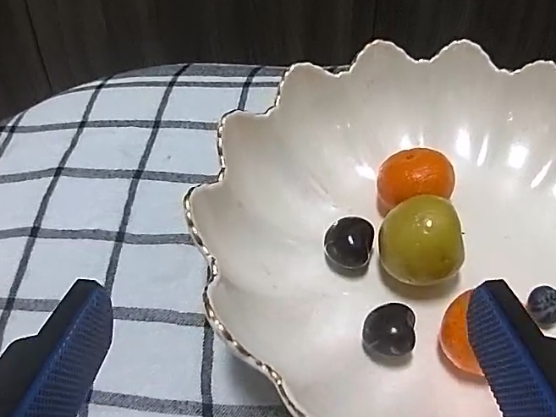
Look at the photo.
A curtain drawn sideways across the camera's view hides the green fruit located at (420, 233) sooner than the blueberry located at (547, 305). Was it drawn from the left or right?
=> left
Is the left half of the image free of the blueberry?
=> yes
